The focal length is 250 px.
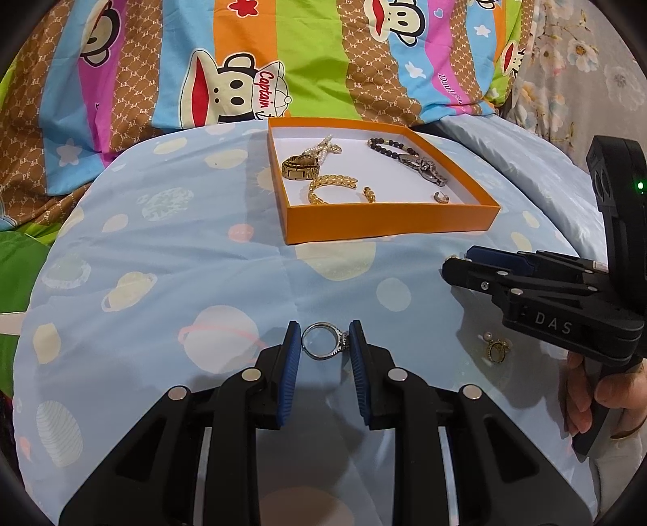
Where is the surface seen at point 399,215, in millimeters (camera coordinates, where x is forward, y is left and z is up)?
(172, -55, 34)

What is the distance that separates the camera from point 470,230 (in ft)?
0.683

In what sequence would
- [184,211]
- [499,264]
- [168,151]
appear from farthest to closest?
[168,151], [184,211], [499,264]

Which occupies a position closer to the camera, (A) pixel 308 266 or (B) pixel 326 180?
(A) pixel 308 266

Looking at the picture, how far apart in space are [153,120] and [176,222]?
327 millimetres

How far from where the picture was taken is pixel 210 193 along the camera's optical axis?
201 millimetres

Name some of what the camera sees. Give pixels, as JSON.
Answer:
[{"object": "silver ring", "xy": [323, 341]}]

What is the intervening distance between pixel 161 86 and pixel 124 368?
488mm

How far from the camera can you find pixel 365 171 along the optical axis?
25.8 centimetres

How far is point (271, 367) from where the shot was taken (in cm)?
8.2

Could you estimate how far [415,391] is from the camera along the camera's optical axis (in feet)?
0.221

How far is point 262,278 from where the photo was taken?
15.0 centimetres

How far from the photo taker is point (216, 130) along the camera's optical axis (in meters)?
0.306

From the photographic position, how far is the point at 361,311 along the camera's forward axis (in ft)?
0.467

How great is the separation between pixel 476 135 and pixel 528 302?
478 mm

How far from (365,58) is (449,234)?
476 millimetres

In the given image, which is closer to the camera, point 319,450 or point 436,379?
point 319,450

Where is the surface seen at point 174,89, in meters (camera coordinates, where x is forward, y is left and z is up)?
(0.314, 0.276, 0.321)
